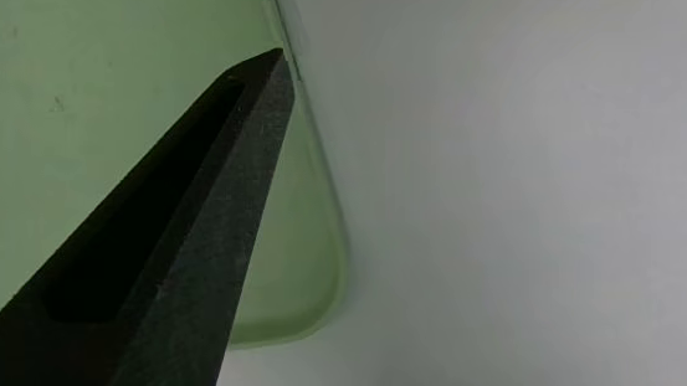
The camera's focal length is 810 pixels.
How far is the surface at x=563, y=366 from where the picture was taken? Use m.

The camera is 0.321 m from the surface at x=563, y=366.

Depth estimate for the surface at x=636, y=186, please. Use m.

Looks like 0.289 m.

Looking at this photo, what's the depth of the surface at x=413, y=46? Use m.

Roughly 0.303 m.

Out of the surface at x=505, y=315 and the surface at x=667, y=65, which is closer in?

The surface at x=667, y=65 is nearer the lens.

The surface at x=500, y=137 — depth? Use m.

It's roughly 0.302 m from the lens.

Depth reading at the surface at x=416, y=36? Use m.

0.302 m, roughly.

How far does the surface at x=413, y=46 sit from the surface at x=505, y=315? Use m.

That's roughly 0.113 m.

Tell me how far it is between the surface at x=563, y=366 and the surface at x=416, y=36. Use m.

Around 0.144 m, point to point.

